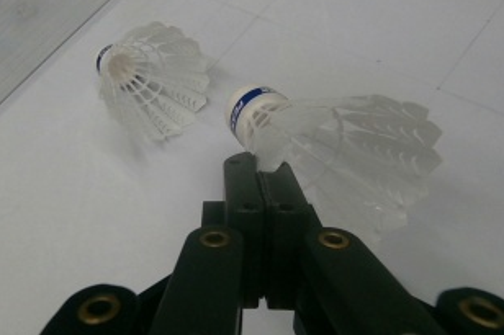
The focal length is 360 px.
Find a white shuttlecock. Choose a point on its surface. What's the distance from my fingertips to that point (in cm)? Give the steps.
Where the fingertips would meet: pixel (253, 195), depth ≈ 11.2 cm
White shuttlecock: pixel (153, 66), depth ≈ 23.5 cm
Ahead = object depth - fingertip depth = 23.5 - 11.2 = 12.3 cm
Right of the fingertips ≈ -5.7 cm
Down from the fingertips ≈ -7.8 cm
Distance = √(ahead² + right² + down²) = √(12.3² + (-5.7)² + (-7.8)²) = 15.6 cm
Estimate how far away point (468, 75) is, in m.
0.181
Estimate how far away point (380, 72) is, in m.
0.195
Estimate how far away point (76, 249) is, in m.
0.196
